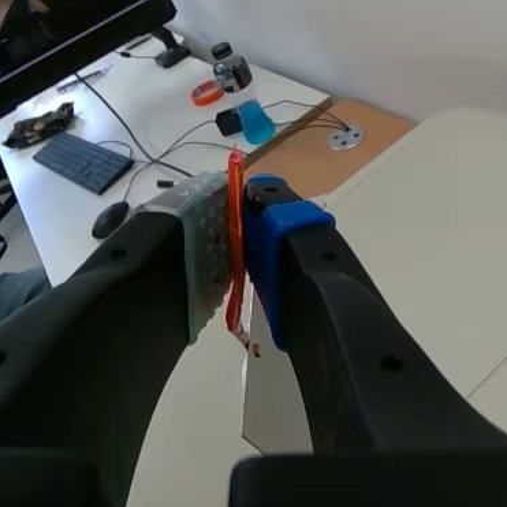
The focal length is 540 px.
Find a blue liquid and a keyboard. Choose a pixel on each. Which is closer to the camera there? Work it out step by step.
Blue liquid: pixel (257, 123), depth ≈ 115.1 cm
Keyboard: pixel (93, 167), depth ≈ 130.9 cm
Depths: 115.1 < 130.9
Closer to the camera: blue liquid
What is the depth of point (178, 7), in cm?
166.5
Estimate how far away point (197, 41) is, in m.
1.716
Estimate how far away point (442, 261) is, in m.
0.505
